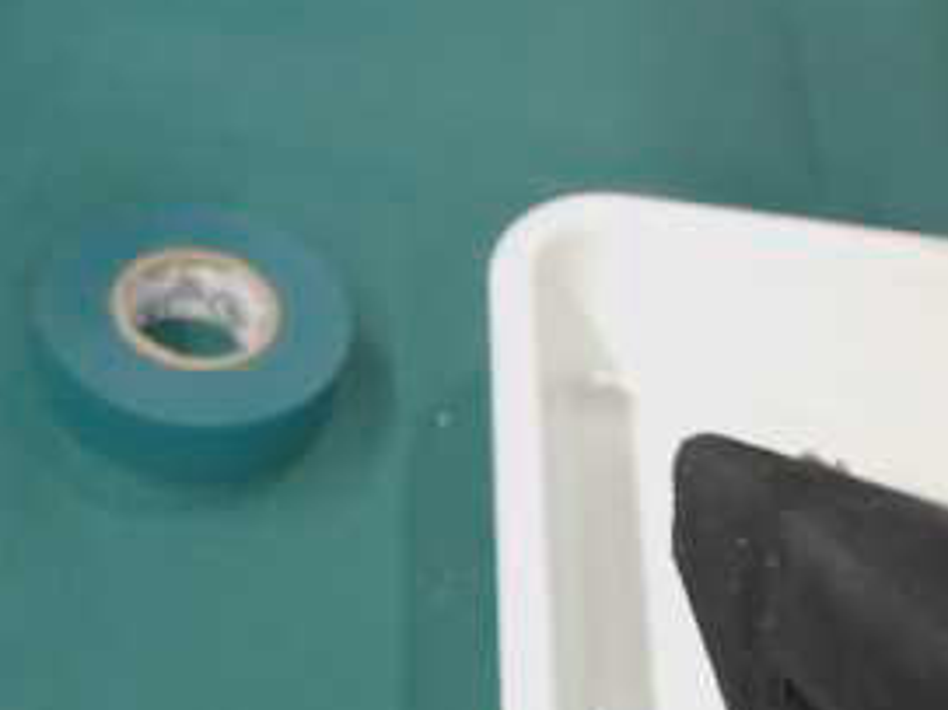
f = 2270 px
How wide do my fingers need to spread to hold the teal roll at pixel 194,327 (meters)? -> 0.068
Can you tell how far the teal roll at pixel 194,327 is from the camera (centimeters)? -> 50.9
